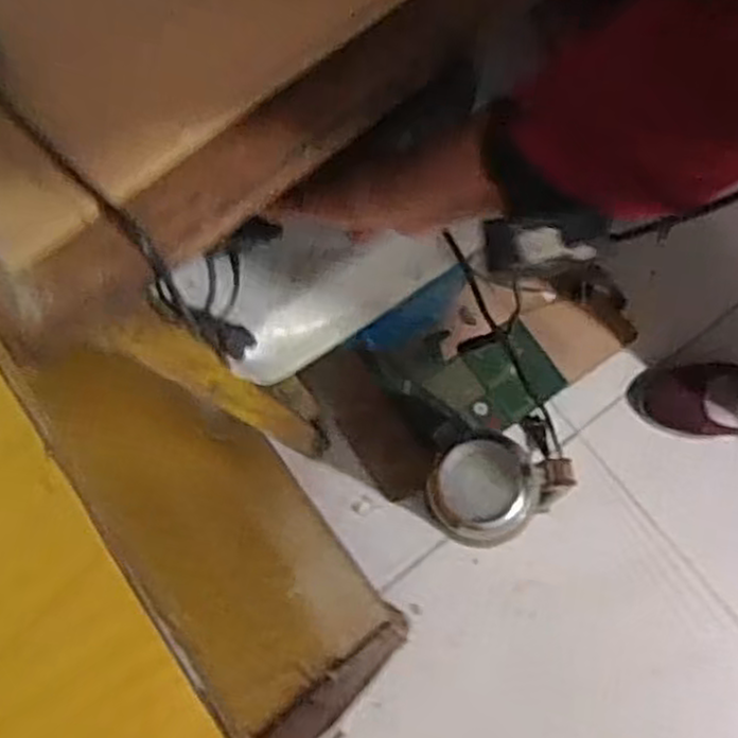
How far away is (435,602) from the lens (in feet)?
3.640

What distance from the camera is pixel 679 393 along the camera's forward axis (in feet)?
3.511

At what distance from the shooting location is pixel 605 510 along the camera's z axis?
1.104 m

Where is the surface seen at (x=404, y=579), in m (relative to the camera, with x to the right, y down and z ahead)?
(0.050, 0.283, 1.110)

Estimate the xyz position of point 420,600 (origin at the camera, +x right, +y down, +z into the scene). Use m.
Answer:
(0.072, 0.311, 1.109)

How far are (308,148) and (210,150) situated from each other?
0.165 feet

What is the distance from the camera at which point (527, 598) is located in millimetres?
1103

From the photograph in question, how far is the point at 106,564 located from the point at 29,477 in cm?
5.1

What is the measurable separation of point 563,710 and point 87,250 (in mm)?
938

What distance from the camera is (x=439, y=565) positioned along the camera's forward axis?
3.657ft

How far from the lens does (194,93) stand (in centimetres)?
41.8

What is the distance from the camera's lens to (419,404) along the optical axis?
1.159 meters

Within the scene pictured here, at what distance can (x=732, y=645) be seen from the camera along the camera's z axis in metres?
1.048

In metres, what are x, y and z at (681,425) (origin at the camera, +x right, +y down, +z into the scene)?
(0.423, 0.075, 1.079)

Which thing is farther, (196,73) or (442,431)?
(442,431)

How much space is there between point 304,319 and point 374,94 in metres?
0.276

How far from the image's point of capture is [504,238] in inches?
17.19

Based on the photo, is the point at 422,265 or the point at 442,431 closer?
the point at 422,265

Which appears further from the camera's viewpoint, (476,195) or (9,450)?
(476,195)

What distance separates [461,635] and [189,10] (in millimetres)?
897

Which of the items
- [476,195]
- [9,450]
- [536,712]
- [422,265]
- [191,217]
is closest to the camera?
[9,450]

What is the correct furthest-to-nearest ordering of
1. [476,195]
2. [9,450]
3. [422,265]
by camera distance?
[422,265] → [476,195] → [9,450]

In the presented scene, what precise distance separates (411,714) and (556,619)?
0.755ft
